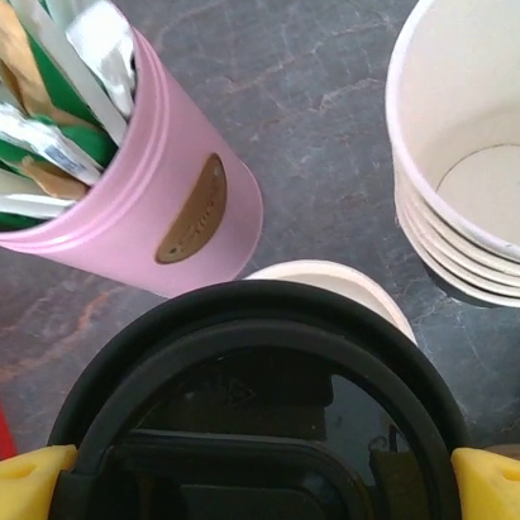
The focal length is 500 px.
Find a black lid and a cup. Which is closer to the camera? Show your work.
Black lid: pixel (260, 457), depth ≈ 8.3 cm
Cup: pixel (167, 225), depth ≈ 21.5 cm
Comparison: 8.3 < 21.5
Closer to the camera: black lid
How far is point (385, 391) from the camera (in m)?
0.086
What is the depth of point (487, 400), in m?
0.266
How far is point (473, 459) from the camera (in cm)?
8.4
